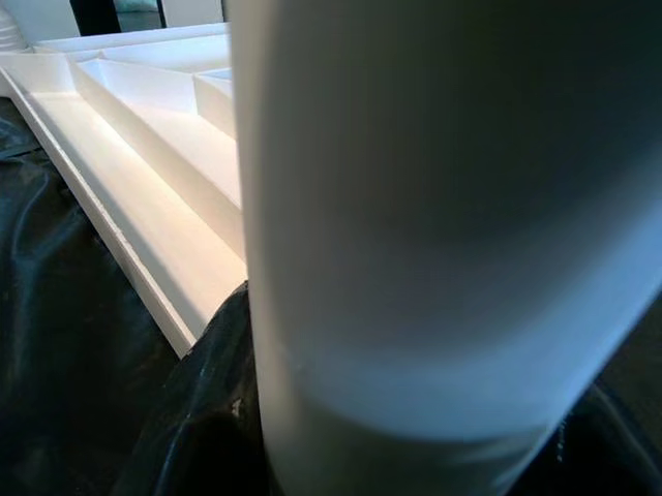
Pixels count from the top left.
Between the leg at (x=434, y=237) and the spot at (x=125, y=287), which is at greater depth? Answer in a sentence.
The more distant is the spot at (x=125, y=287).
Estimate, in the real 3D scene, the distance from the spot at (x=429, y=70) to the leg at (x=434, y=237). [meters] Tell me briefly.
About 0.019 m.
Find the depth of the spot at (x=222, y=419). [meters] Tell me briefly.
Looks like 0.057 m.
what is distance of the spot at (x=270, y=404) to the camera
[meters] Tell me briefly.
Estimated at 0.064 m.
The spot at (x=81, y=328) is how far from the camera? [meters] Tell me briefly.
0.152 m.
